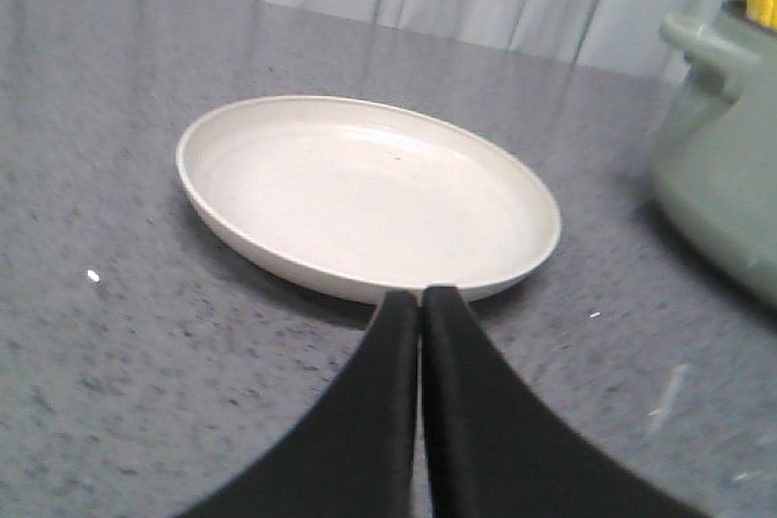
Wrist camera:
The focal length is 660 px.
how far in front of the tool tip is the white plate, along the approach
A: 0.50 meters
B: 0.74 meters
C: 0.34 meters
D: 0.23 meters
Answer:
D
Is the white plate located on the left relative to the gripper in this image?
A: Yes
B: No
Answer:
A
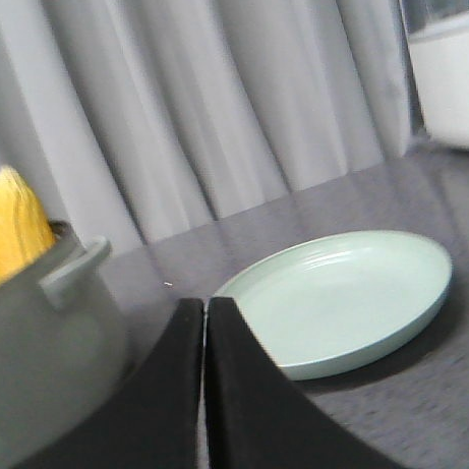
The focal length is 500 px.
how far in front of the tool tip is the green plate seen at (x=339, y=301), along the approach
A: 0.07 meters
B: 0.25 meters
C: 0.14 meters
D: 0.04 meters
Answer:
B
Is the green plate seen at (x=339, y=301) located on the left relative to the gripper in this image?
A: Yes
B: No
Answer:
B
